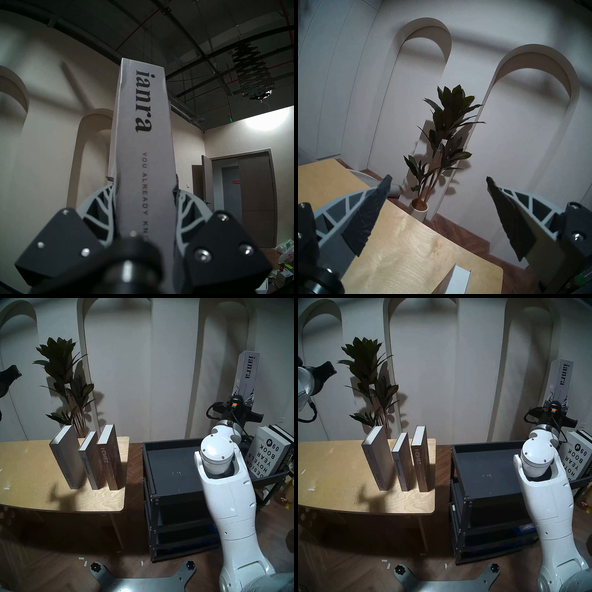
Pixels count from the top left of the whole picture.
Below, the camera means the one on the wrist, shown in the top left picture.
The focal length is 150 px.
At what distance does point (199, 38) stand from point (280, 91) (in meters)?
3.287

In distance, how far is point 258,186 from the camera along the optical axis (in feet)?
9.607

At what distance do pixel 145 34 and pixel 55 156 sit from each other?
3601mm

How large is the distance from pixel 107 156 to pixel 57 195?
2.563 ft

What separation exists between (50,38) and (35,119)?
1.037m

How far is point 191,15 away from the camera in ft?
9.282

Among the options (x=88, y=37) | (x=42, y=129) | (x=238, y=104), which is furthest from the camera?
(x=238, y=104)

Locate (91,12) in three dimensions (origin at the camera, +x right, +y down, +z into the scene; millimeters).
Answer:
(-1207, -2964, 2620)

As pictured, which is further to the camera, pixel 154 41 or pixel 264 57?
pixel 154 41

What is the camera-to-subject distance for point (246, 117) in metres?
4.866

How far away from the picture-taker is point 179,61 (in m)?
4.058

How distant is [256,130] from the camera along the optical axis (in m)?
3.163

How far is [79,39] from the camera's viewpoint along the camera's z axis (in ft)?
5.462

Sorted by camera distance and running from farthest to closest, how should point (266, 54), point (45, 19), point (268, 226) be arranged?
point (268, 226) > point (266, 54) > point (45, 19)

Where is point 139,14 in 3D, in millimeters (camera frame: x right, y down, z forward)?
(-146, -2946, 2778)

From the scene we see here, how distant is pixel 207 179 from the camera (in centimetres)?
328.3

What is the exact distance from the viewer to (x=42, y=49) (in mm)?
1304

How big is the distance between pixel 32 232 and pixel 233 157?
3.964 meters

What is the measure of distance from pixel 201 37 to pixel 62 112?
12.845 feet

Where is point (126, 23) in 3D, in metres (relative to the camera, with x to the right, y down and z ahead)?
(-0.462, -2.868, 2.959)

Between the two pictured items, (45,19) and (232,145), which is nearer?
(45,19)

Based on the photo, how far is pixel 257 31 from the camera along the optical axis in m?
2.782

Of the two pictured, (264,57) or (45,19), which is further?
(264,57)
